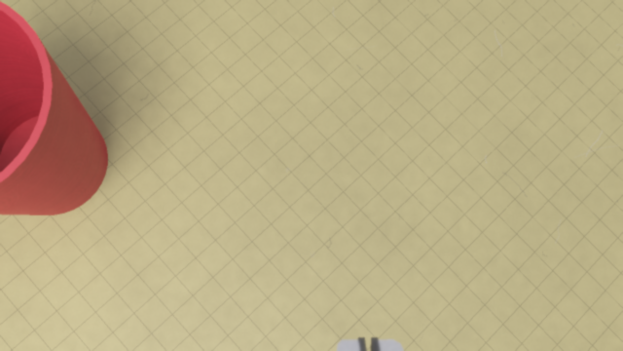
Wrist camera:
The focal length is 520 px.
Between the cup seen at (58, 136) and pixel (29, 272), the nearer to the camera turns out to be the cup seen at (58, 136).
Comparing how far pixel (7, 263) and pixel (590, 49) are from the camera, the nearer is pixel (7, 263).
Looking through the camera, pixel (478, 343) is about 29.8 centimeters away.
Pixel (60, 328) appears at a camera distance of 28.6 centimeters.
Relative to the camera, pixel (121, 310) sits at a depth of 28.9 centimeters.
